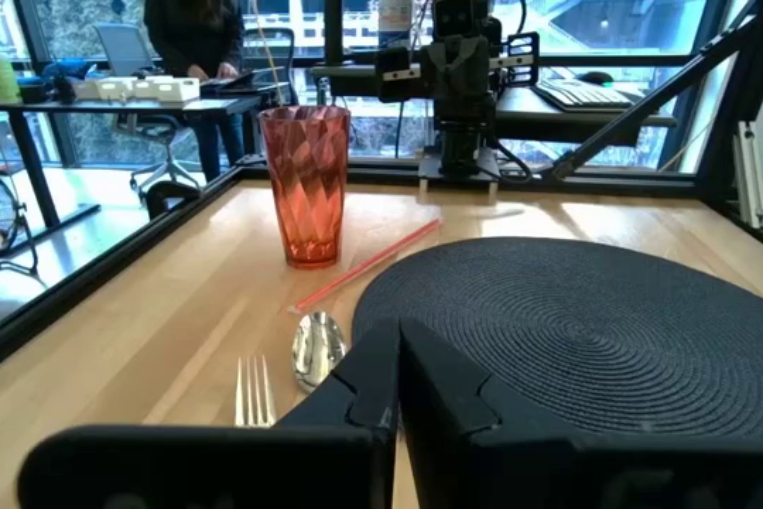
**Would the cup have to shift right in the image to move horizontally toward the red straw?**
yes

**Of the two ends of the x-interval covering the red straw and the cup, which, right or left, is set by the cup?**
left

